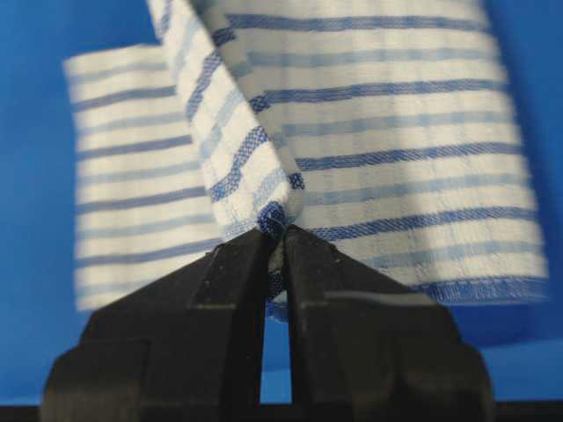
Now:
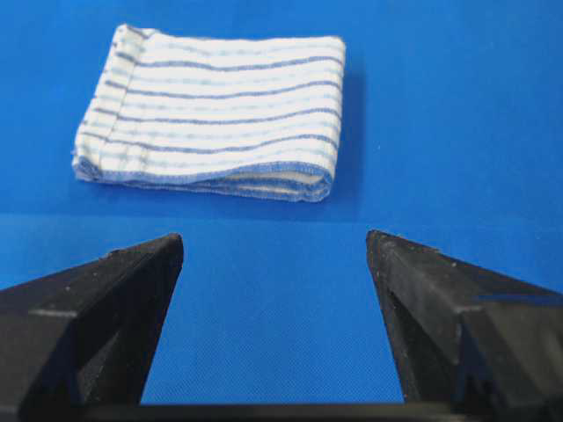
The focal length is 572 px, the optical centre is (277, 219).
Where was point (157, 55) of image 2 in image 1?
[160, 73]
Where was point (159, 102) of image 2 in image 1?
[183, 160]
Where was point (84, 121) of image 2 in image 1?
[83, 232]
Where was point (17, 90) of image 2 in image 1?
out of view
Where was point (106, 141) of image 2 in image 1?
[124, 260]
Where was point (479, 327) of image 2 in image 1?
on the gripper
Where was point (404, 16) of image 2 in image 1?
out of view
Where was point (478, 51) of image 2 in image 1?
out of view
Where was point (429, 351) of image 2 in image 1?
on the gripper
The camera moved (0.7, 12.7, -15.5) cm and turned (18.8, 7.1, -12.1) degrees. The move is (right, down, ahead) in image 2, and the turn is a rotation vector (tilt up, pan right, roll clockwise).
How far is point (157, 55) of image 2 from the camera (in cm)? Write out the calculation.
Same point in image 1: (160, 73)
Lens distortion: small
Corrected for the turn = (160, 73) rotated by (-18.8, -7.1, 12.1) degrees = (103, 233)
Disparity in y = 233 - 55 = 178 px
Pixels from centre = 233 - 219 = 14 px
Depth = (focal length * move down - pixels from centre * move ahead) / disparity = (572 * 12.7 - 14 * (-15.5)) / 178 = (7264.4 - (-217)) / 178 = 7481.4 / 178 = 42.0 cm
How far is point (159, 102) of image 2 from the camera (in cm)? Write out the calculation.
Same point in image 1: (183, 160)
Lens distortion: small
Corrected for the turn = (183, 160) rotated by (-18.8, -7.1, 12.1) degrees = (101, 323)
Disparity in y = 323 - 102 = 221 px
Pixels from centre = 323 - 219 = 104 px
Depth = (focal length * move down - pixels from centre * move ahead) / disparity = (572 * 12.7 - 104 * (-15.5)) / 221 = (7264.4 - (-1612)) / 221 = 8876.4 / 221 = 40.2 cm
